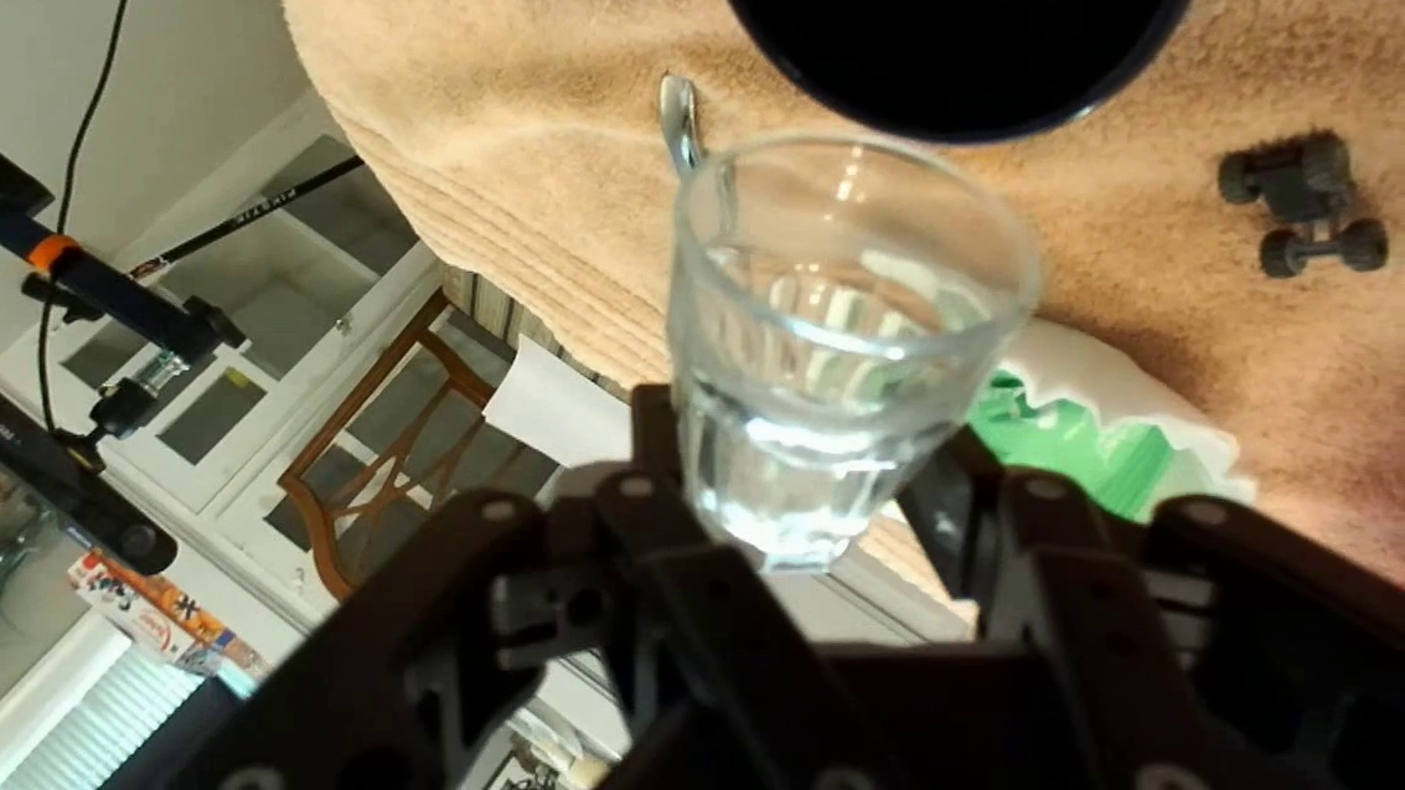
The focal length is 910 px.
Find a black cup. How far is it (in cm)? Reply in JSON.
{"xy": [961, 16], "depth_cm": 19.0}
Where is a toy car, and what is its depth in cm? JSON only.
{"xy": [1291, 174], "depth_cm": 22.1}
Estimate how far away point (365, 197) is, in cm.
307.3
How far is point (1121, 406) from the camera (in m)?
0.272
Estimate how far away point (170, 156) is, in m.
2.482
